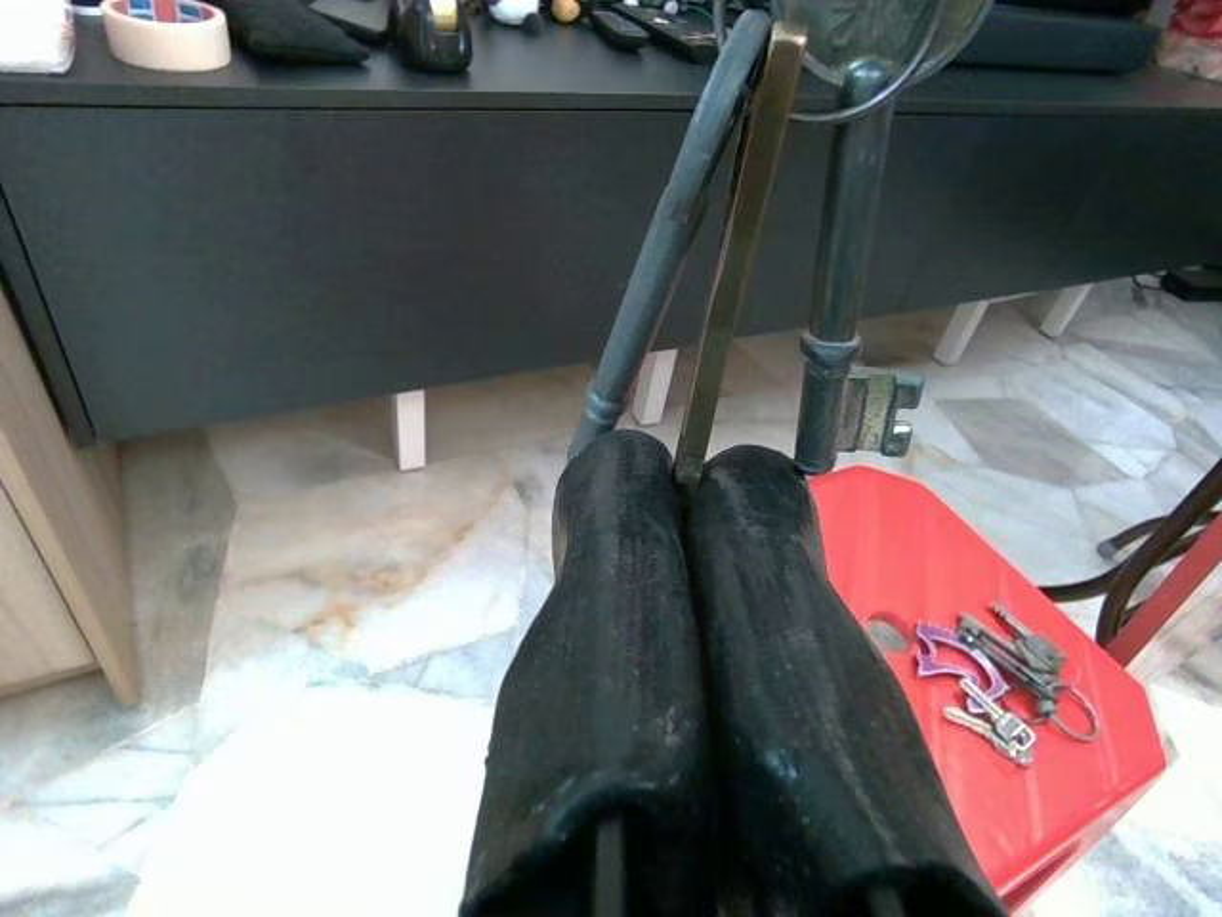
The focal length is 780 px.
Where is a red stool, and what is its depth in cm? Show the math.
Position in the image: (898, 575)
Edge pixels: (906, 477), (1092, 835)
Size in pixels = √((1092 − 906)² + (835 − 477)²) = 403 px
Actual size ≈ 25.5 cm
Distance = focal length × actual size ÷ size in pixels = 780 × 25.5 ÷ 403 = 49.4 cm
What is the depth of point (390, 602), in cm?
92.6
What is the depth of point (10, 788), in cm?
71.3
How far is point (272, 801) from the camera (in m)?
0.740
